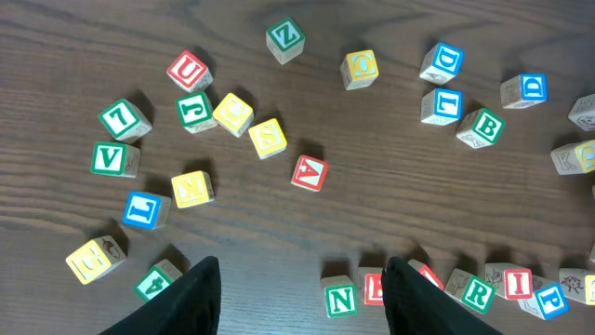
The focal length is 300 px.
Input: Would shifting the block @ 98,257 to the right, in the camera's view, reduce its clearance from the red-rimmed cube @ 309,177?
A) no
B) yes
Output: B
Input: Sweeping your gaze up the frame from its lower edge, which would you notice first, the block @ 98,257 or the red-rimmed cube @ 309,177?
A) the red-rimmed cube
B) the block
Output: B
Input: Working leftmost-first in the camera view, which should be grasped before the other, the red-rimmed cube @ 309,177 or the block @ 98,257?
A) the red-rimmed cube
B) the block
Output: B
